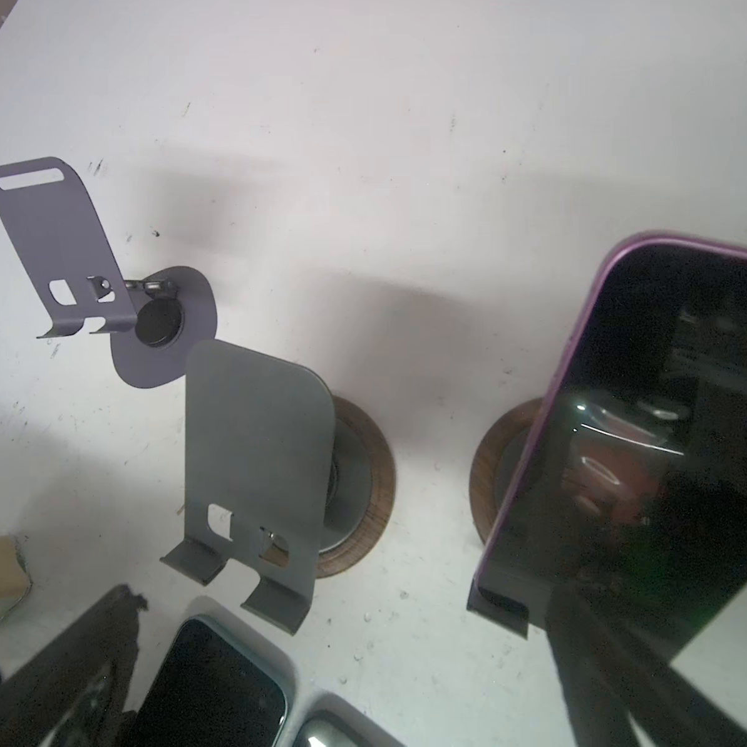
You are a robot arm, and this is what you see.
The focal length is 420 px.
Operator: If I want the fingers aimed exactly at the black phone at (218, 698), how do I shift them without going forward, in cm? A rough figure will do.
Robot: left 6 centimeters, down 15 centimeters
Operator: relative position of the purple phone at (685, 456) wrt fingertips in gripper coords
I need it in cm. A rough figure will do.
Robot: right 10 centimeters, up 1 centimeter, forward 3 centimeters
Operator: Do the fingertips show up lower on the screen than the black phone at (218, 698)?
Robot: no
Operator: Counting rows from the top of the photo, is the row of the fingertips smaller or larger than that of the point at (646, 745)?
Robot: smaller
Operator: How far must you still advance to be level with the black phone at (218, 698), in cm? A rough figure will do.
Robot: 6 centimeters
